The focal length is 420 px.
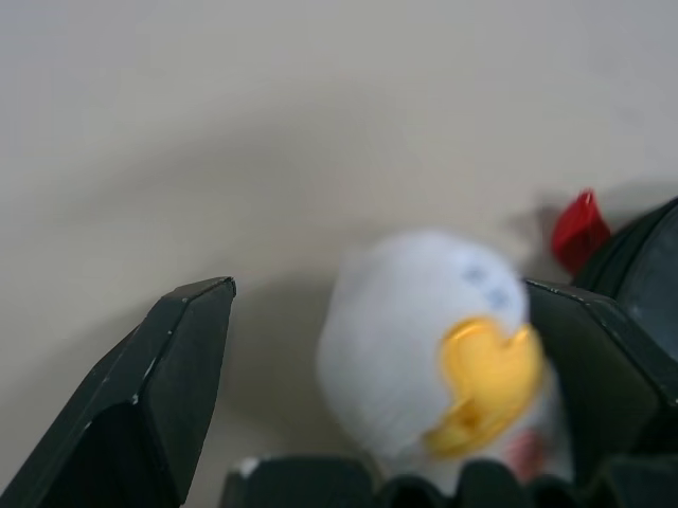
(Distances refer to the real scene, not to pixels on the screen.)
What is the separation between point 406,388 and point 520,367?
0.076 feet

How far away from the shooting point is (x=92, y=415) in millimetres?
57

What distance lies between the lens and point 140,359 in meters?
0.064

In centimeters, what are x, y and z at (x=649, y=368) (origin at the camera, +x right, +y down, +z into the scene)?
(4.6, 1.6, 6.1)

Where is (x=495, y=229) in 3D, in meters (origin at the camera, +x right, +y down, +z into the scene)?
(0.050, -0.009, 0.135)

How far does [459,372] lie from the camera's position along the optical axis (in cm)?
7.4

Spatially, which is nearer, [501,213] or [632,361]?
[632,361]

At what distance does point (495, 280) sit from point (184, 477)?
67mm

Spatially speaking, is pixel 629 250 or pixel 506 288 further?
pixel 629 250

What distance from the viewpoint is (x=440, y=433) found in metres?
0.070

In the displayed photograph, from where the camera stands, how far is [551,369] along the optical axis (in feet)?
0.261

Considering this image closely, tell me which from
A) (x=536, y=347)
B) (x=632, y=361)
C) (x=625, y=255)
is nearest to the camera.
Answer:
(x=632, y=361)

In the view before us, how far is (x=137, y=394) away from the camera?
0.059 m

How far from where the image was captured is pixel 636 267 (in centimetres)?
10.9

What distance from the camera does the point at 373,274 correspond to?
0.084 metres

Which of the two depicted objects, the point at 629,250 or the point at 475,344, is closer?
the point at 475,344

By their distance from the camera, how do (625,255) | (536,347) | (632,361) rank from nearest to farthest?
(632,361)
(536,347)
(625,255)

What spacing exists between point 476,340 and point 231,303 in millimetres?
52

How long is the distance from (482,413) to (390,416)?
0.016 metres

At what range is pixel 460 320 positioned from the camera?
0.077 metres

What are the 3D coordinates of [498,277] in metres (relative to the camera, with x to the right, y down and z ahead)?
(0.032, 0.004, 0.085)

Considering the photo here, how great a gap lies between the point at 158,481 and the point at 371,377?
0.122 feet
